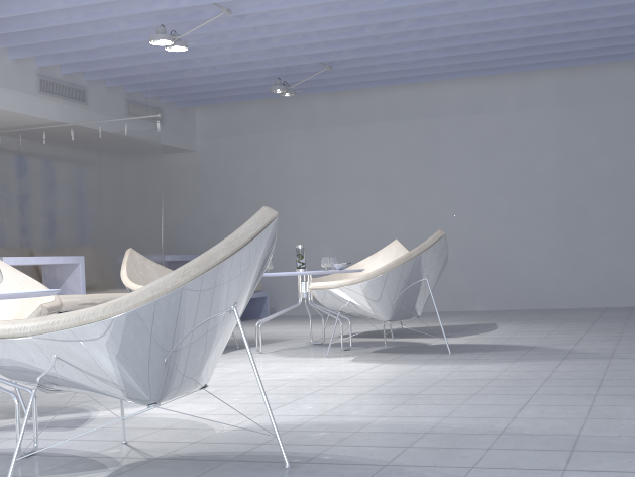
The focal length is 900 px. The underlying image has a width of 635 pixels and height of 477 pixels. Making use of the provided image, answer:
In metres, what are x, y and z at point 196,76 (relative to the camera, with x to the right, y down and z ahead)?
(-1.17, -1.57, 8.81)

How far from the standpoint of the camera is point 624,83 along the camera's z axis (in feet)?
29.9

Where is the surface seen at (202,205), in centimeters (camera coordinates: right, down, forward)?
(-137, -39, 1084)

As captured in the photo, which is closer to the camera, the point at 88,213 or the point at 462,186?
the point at 88,213

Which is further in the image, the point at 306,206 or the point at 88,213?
the point at 306,206

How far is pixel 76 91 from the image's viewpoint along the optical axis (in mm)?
8691

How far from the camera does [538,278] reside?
940 cm

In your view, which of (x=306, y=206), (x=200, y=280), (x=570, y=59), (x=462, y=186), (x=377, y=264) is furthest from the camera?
(x=306, y=206)

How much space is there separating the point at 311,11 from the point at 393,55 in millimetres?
1752

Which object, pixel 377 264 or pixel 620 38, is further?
pixel 620 38

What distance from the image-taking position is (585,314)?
8.19 m

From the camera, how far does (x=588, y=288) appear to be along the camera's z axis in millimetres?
9209

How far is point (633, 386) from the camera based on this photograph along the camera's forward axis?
3749 mm

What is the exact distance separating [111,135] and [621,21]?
4581mm

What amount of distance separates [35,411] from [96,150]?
561 cm

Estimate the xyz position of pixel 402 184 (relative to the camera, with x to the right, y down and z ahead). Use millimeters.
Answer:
(948, -602, 9953)

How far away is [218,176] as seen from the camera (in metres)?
10.8

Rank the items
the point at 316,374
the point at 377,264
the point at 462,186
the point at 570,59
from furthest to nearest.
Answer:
the point at 462,186
the point at 570,59
the point at 377,264
the point at 316,374

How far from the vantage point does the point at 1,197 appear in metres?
8.72

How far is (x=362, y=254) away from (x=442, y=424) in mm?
7014

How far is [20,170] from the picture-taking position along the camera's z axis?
28.3ft

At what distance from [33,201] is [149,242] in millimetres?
1299

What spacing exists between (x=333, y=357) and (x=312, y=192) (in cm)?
495
